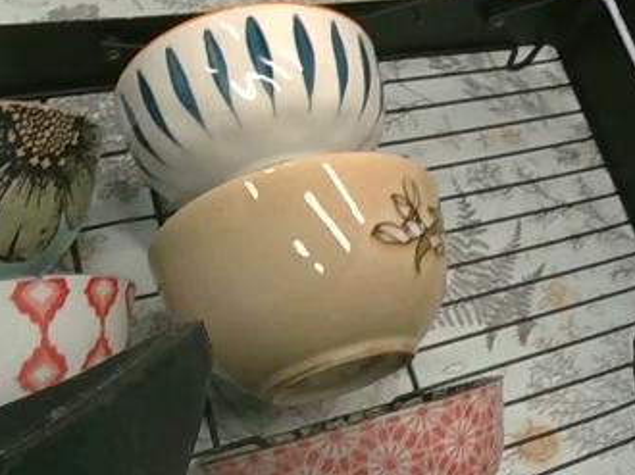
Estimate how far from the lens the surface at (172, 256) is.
270 millimeters
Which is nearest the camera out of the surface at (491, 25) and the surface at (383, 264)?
The surface at (383, 264)
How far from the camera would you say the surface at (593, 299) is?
394 millimeters
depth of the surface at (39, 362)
235 millimeters
